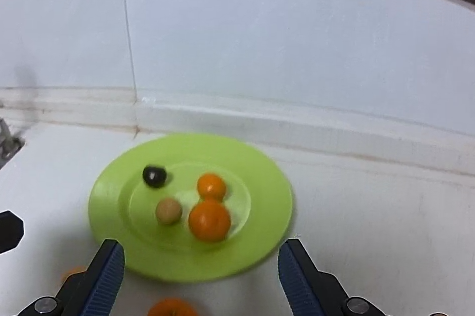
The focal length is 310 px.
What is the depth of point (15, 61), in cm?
45.5
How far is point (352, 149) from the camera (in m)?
0.393
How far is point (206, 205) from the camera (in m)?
0.283
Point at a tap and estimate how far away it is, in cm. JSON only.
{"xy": [3, 141], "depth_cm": 43.2}
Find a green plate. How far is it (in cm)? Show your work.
Position in the image: (122, 202)
Opposite edges: (88, 208), (292, 208)
Size in pixels = 292 - 88 = 204 px
Real size: about 21.3 cm
Depth = focal length * real size / size in pixels = 310 * 21.3 / 204 = 32.4 cm
